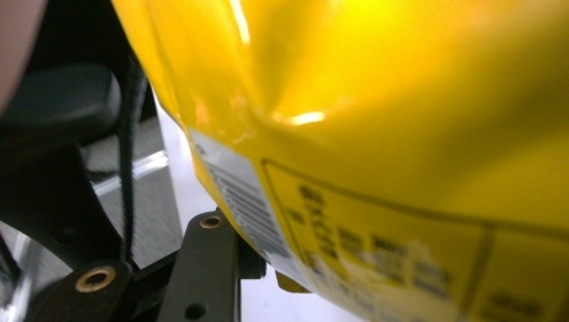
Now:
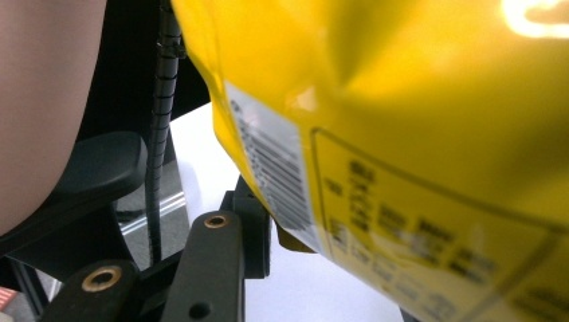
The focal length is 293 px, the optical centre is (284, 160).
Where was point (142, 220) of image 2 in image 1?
[115, 180]
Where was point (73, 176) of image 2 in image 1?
[28, 109]
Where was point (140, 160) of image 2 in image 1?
[110, 96]
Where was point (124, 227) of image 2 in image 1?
[96, 185]
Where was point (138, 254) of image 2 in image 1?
[111, 214]
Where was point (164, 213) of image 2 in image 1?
[138, 174]
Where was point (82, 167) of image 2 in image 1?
[40, 99]
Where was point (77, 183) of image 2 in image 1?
[33, 116]
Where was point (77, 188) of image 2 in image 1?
[33, 122]
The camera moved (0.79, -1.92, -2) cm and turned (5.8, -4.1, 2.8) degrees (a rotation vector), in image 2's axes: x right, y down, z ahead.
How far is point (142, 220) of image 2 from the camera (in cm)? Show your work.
In image 1: (115, 180)
Lens distortion: small
Without the rotation = (115, 180) rotated by (-5.8, 4.1, -2.8) degrees = (142, 216)
Parallax in y = 216 - 220 = -4 px, too small to triangulate
Depth by eye: about 116.2 cm
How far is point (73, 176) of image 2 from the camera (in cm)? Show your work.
In image 1: (28, 109)
Lens distortion: small
Without the rotation = (28, 109) rotated by (-5.8, 4.1, -2.8) degrees = (64, 152)
Parallax in y = 152 - 176 = -24 px
Pixels from centre = 152 - 160 = -8 px
Depth = (focal length * move down - pixels from centre * move ahead) / parallax = (293 * (-1.92) - (-8) * (-2)) / (-24) = (-562.56 - 16) / (-24) = -578.56 / (-24) = 24.1 cm
